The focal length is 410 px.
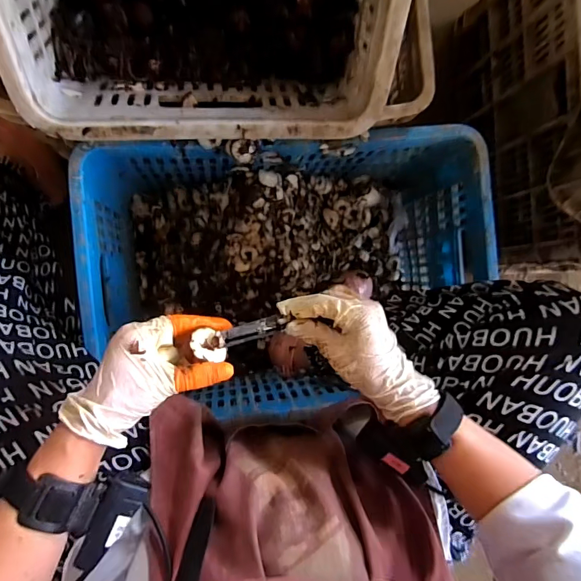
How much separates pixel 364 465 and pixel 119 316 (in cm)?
35.0

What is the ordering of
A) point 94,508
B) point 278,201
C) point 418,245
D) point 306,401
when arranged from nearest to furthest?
point 94,508 → point 306,401 → point 278,201 → point 418,245

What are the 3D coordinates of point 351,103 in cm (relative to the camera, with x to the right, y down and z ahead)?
(6.9, -21.1, 46.6)

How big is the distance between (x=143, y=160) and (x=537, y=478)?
0.53 metres

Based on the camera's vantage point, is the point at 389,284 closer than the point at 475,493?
No

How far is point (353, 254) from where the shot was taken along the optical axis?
0.73 metres

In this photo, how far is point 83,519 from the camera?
0.32m

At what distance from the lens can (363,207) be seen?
2.362 ft

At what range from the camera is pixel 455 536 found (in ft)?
1.43

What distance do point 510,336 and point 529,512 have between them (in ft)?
0.52

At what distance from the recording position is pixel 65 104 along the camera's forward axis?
0.42m

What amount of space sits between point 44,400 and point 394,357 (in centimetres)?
33.5

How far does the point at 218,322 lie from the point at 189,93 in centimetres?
26.1

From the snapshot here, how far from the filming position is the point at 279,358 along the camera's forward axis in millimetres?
656

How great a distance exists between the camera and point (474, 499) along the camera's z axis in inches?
13.37

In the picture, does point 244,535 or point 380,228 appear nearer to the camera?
point 244,535

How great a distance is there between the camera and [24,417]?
388 mm

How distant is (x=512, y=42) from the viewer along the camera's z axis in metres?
0.69

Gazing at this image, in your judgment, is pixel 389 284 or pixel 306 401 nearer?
pixel 306 401

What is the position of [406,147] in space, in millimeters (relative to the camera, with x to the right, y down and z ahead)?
(154, -189, 549)

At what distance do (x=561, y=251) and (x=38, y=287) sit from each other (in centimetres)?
72.7

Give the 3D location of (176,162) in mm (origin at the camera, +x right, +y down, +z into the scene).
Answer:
(-145, -163, 528)

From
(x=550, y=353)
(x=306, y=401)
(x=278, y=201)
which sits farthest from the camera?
(x=278, y=201)
